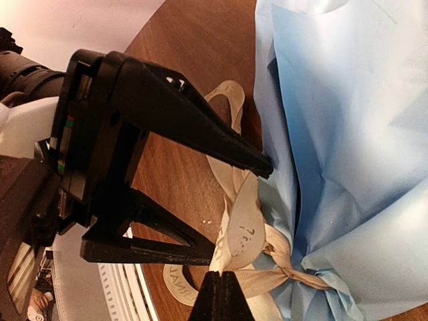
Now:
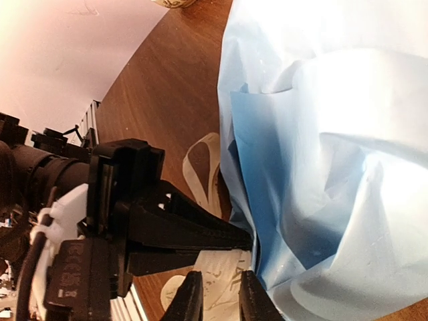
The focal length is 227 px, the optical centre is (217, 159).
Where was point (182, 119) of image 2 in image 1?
[208, 66]
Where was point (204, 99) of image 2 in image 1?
[233, 45]
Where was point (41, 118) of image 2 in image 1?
hidden
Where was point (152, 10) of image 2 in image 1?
out of view
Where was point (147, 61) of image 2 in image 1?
[170, 16]
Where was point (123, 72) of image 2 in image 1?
[143, 30]
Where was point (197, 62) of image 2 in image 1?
[226, 11]
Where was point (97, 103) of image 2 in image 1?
hidden
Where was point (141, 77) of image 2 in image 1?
[163, 31]
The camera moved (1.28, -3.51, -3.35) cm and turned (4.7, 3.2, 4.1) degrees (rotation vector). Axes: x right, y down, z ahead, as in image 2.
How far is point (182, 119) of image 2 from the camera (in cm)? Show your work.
Match in image 1: (208, 66)
Lens distortion: too large to triangulate
Depth ~ 29.5 cm
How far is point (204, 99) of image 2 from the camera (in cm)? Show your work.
Match in image 1: (233, 45)
Lens distortion: too large to triangulate
Depth ~ 27.9 cm
